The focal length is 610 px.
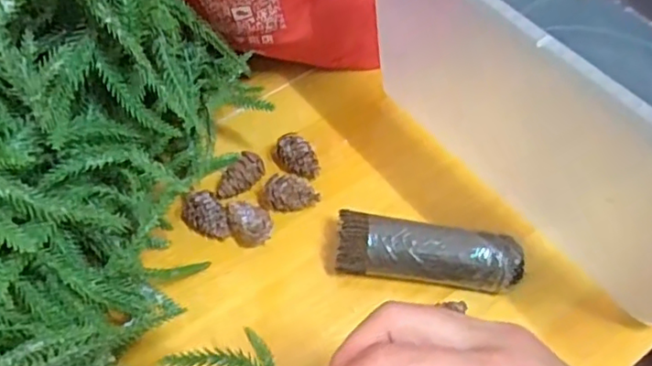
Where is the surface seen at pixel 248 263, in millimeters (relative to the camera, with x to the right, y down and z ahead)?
(-50, 52, 394)

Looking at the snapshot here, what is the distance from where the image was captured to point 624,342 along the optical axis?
1.199ft

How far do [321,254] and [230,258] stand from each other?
0.193ft

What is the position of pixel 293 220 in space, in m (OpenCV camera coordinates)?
(-0.021, 0.025, 0.406)

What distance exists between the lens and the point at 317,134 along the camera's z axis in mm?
444

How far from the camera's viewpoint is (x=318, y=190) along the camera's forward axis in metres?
0.413

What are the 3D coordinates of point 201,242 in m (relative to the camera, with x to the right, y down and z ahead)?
(-0.081, 0.038, 0.400)

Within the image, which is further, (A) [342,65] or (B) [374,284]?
(A) [342,65]

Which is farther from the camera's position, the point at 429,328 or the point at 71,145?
the point at 71,145

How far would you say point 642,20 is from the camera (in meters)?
0.515

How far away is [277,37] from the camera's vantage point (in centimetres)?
42.2

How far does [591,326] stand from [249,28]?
0.940ft

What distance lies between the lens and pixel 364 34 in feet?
1.449

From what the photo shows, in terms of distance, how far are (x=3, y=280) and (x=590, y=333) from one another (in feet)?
1.081

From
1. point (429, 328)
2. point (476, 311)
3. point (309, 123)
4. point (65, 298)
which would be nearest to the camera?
point (429, 328)

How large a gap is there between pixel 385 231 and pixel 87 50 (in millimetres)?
197

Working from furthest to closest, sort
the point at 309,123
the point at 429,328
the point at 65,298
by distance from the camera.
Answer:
the point at 309,123 → the point at 65,298 → the point at 429,328

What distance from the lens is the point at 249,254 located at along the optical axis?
0.396 meters

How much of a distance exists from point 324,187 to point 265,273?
71mm

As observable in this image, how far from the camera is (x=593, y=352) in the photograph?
1.224ft

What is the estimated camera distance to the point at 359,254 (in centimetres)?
36.8

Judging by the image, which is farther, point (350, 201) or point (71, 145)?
point (350, 201)

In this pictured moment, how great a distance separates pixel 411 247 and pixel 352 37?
0.168 m
